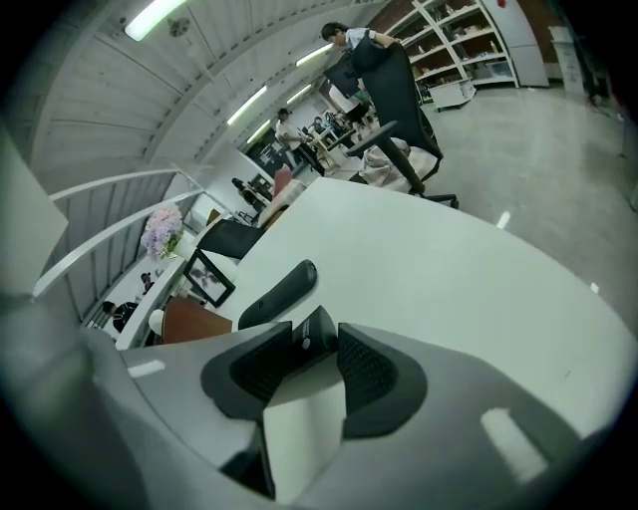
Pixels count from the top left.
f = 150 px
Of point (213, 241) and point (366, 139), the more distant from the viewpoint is point (213, 241).
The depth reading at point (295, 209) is 40 centimeters.
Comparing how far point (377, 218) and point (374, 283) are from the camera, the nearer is point (374, 283).
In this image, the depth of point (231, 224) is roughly 115 centimeters.
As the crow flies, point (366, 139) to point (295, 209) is 40 centimeters.
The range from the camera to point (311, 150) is 283 centimeters.
